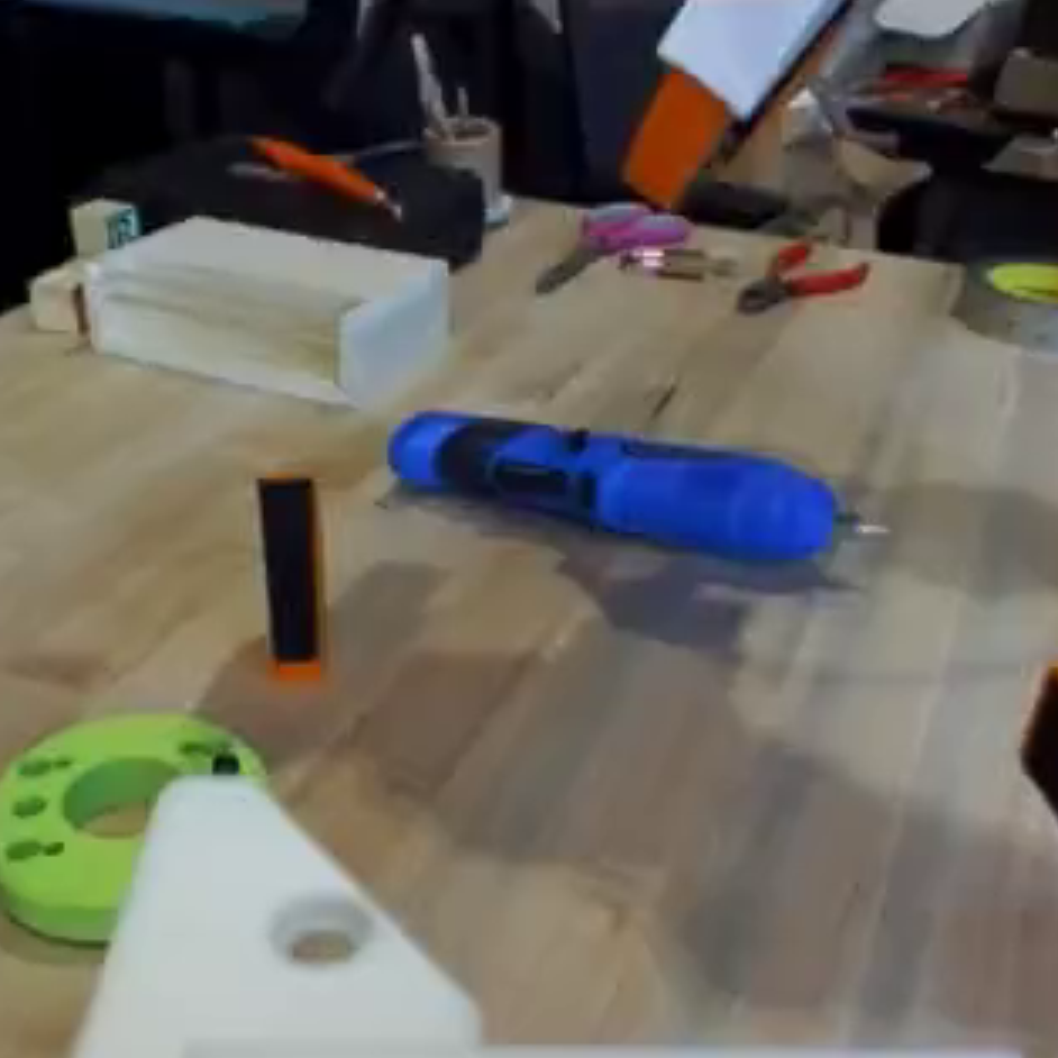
### How long do you think the pale wooden block seen at (274,311) is? In cm, please.
21.4 cm.

### how far away is the pale wooden block seen at (274,311) from the camera in this shot
In cm, please.
68.8 cm.

